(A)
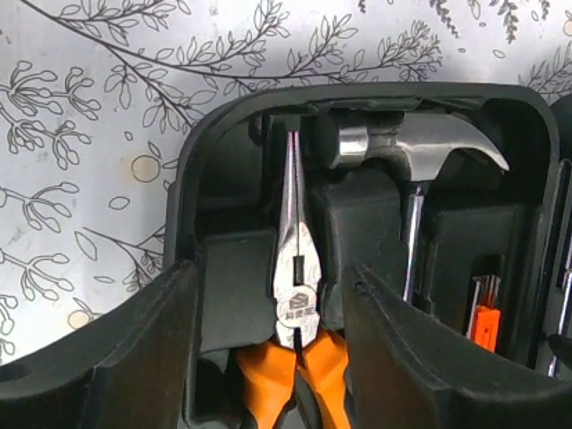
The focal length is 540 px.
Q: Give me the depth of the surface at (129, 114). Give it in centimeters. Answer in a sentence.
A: The surface at (129, 114) lies at roughly 16.4 centimetres from the camera.
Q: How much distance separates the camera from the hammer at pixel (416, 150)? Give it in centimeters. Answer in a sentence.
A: Measured from the camera, the hammer at pixel (416, 150) is 18.1 centimetres away.
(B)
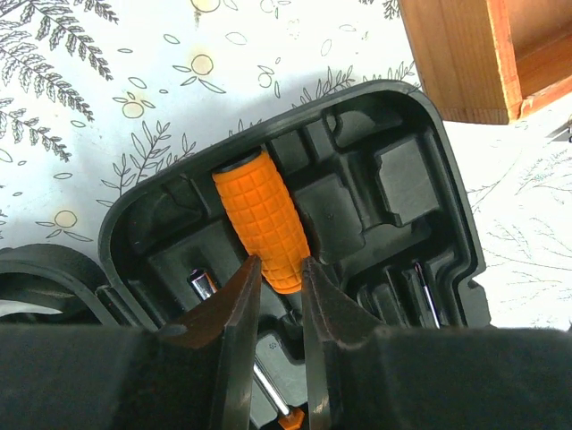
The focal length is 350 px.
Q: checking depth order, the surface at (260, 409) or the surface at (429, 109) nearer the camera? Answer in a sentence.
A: Checking the surface at (260, 409) against the surface at (429, 109), the one with less depth is the surface at (429, 109).
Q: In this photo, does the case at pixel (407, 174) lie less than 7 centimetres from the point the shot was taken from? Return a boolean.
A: False
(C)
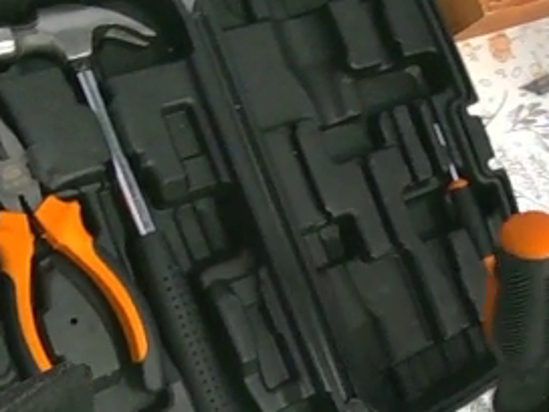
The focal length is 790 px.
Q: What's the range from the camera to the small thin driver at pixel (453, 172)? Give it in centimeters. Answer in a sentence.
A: In camera coordinates, the small thin driver at pixel (453, 172) has a depth of 43.9 centimetres.
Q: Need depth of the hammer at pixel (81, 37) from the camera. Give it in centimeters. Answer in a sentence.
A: Relative to the camera, the hammer at pixel (81, 37) sits at a depth of 35.8 centimetres.
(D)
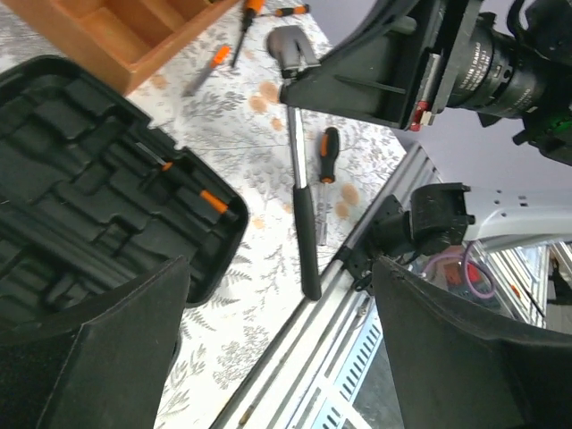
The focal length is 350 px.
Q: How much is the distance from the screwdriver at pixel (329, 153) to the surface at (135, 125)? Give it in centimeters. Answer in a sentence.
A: From the screwdriver at pixel (329, 153) to the surface at (135, 125) it is 28.2 centimetres.
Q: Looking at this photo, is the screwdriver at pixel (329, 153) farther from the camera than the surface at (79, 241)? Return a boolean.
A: True
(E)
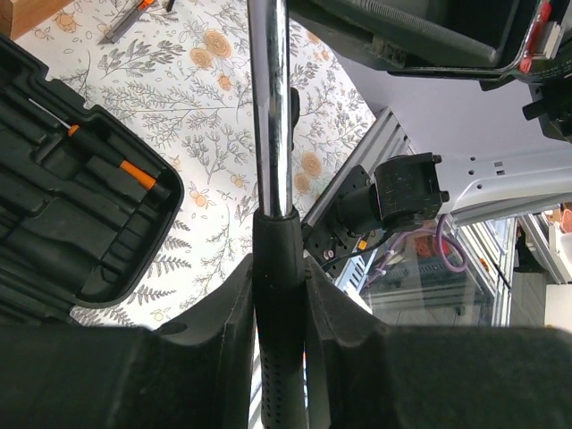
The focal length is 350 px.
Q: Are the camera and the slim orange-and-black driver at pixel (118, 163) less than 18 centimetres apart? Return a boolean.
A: False
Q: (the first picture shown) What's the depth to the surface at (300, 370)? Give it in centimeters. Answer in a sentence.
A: The surface at (300, 370) appears at a camera distance of 19.5 centimetres.
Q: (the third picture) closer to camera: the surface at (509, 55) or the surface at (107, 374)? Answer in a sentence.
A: Measured from the camera, the closer of the surface at (509, 55) and the surface at (107, 374) is the surface at (107, 374).
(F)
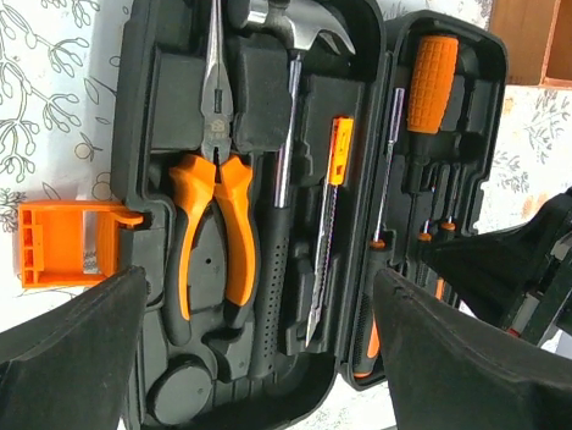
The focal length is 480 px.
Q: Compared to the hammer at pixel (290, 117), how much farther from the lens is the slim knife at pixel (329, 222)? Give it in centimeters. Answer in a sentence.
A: With the hammer at pixel (290, 117) set to zero depth, the slim knife at pixel (329, 222) sits at 4.1 centimetres.
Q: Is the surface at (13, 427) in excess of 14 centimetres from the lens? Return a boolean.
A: False
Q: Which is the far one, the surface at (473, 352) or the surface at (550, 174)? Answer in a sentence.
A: Of the surface at (473, 352) and the surface at (550, 174), the one with the larger depth is the surface at (550, 174).
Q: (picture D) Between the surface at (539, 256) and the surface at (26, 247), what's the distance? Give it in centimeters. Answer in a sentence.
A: The surface at (539, 256) and the surface at (26, 247) are 121.5 centimetres apart.
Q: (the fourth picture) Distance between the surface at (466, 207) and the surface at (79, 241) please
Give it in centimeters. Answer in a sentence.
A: The surface at (466, 207) and the surface at (79, 241) sit about 43.5 centimetres from each other.
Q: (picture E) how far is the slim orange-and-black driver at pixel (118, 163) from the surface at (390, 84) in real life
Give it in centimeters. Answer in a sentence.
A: Taking depth into account, the surface at (390, 84) and the slim orange-and-black driver at pixel (118, 163) are 56.3 centimetres apart.
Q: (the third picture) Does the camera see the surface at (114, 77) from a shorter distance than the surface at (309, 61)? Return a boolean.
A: True
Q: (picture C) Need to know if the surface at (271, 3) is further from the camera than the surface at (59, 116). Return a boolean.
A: True
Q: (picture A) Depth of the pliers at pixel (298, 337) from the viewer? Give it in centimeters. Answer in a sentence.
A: Measured from the camera, the pliers at pixel (298, 337) are 18.8 centimetres away.
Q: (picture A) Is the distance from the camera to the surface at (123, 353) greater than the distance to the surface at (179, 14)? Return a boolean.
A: False
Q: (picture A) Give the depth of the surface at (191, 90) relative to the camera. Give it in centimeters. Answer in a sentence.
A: The surface at (191, 90) appears at a camera distance of 17.0 centimetres.
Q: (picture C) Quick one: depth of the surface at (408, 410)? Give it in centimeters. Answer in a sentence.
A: The surface at (408, 410) sits 39.5 centimetres from the camera.
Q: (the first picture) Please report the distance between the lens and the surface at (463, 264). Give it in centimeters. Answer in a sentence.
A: The surface at (463, 264) appears at a camera distance of 20.3 centimetres.
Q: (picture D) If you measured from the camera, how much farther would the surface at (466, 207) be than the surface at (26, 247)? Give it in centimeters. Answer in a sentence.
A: The distance from the camera to the surface at (466, 207) exceeds that to the surface at (26, 247) by 17.7 centimetres.
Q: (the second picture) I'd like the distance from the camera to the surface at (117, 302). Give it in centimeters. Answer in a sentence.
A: The range from the camera to the surface at (117, 302) is 13.1 centimetres.
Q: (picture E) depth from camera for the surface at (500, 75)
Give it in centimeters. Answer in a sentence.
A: Seen from the camera, the surface at (500, 75) lies at a depth of 11.2 centimetres.
